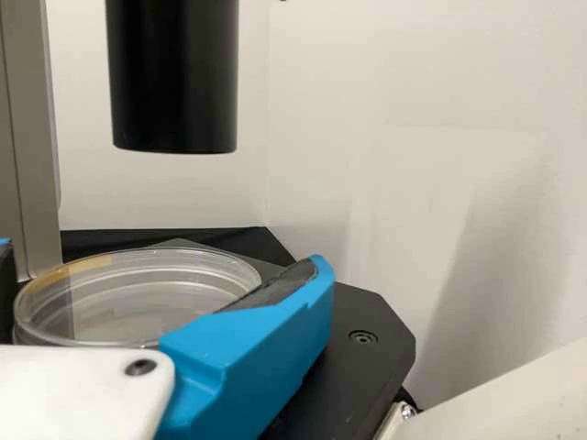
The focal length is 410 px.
1. What distance is pixel (28, 60) from the camera at? Measure in millimeters. Tell me briefly.
Roughly 220 mm from the viewpoint.
2. How far is pixel (29, 43) from me, looking through this camera? Measure in millimeters. Tell me briefly.
218 mm from the camera.
3. What distance separates pixel (49, 193) from the camera? Measure in millimeters. Tell me briefly.
Maybe 243 mm.
4. the depth at pixel (38, 124)? Measure in millimeters. Tell me briefly.
It's about 230 mm away.
5. distance from camera to pixel (37, 89)? Measure in millimeters. Tell me briefly.
Estimated at 226 mm.
6. How far does the camera sit from pixel (35, 238)? Measure in millimeters. Tell me briefly.
Approximately 243 mm.
7. Find the distance between pixel (44, 259) and the camera. Measure in millimeters. Tell me briefly.
247 mm from the camera.
